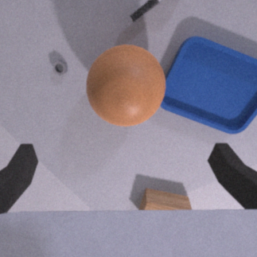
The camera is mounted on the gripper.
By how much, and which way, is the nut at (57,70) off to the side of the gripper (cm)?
5.9 cm to the left.
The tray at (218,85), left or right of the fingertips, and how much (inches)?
3.8 in to the right.
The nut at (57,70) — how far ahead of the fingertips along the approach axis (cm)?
11.6 cm.
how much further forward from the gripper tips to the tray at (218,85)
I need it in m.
0.093 m.
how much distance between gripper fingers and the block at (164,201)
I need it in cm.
16.4 cm.
